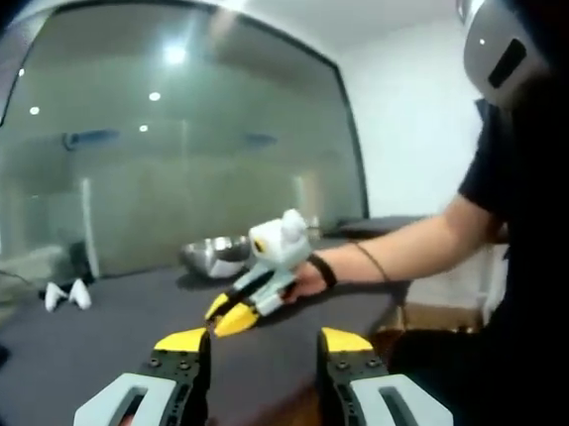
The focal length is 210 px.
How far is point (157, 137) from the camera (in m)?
0.70
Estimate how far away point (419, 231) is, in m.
0.28
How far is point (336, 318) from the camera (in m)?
0.27
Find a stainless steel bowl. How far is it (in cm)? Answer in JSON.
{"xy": [214, 258], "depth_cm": 44.3}
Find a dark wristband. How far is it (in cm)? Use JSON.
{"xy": [320, 265], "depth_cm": 32.4}
